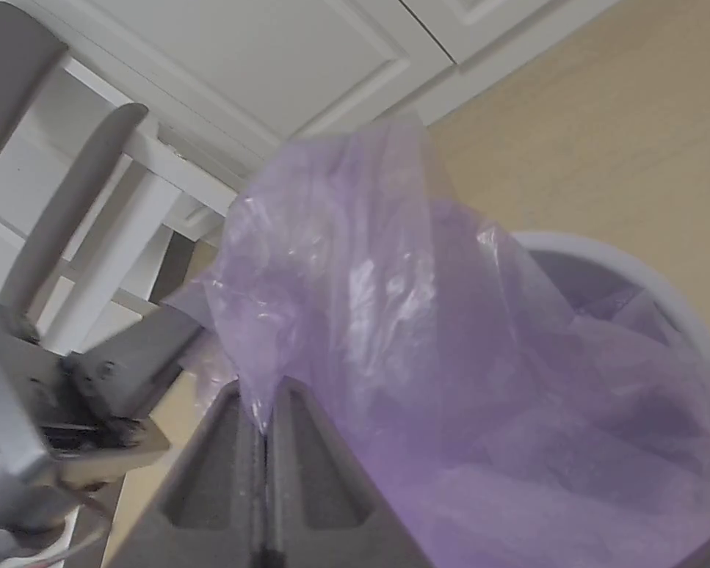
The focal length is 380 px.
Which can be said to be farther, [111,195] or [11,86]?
[11,86]

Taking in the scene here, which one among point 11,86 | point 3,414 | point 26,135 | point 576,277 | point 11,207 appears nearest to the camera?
point 3,414

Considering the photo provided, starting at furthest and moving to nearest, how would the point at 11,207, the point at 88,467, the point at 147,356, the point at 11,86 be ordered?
the point at 11,207
the point at 11,86
the point at 147,356
the point at 88,467

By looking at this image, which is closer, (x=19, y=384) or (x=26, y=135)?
(x=19, y=384)

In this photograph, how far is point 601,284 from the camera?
183 mm

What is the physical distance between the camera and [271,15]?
17.98 inches

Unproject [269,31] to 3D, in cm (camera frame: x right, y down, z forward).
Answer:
(-11.5, -37.7, 48.2)

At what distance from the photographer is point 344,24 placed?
0.478 metres

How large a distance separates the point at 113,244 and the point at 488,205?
0.469 metres

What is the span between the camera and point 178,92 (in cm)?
56.7

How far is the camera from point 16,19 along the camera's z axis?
35.3cm

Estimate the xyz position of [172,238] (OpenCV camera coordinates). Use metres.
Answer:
(-0.601, -0.134, 1.172)

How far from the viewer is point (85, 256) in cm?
30.1

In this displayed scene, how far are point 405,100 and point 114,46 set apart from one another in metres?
0.522

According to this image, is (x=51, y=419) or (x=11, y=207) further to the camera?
(x=11, y=207)

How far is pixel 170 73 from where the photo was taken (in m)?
0.532

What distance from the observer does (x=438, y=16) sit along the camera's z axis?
18.54 inches

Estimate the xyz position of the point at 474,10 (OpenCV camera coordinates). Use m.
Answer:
(0.195, -0.375, 0.462)

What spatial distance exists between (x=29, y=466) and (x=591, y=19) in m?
0.758

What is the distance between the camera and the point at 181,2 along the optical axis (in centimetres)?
42.0

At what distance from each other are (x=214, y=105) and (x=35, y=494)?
654 mm

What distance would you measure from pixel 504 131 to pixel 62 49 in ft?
2.410

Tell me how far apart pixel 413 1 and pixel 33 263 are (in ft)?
1.873
